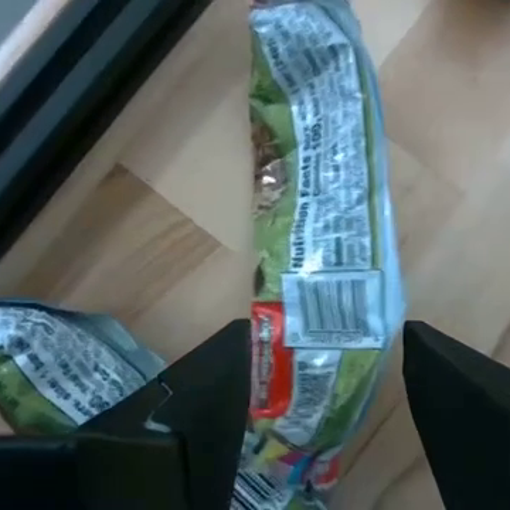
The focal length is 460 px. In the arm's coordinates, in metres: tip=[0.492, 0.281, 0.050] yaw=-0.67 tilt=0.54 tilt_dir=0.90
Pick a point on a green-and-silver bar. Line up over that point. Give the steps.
Green-and-silver bar: pixel (318, 241)
Spot straight below the gripper: (328, 339)
Gap right in the image ~ -0.002 m
Gap up in the image ~ 0.022 m
Image right, in the arm's axes = (cos(yaw), sin(yaw)) = (cos(-0.67), sin(-0.67)) = (0.784, -0.621)
Image up, in the arm's axes = (-sin(yaw), cos(yaw)) = (0.621, 0.784)
Move = gap right * image right + gap up * image up = -0.002 * (0.784, -0.621) + 0.022 * (0.621, 0.784) = (0.012, 0.018) m
New position = tip + move = (0.492, 0.281) + (0.012, 0.018) = (0.504, 0.299) m
Distance to move = sqrt(0.012**2 + 0.018**2) = 0.022 m
Lined up before moving (within 0.02 m)? 0.022 >= 0.02, so no
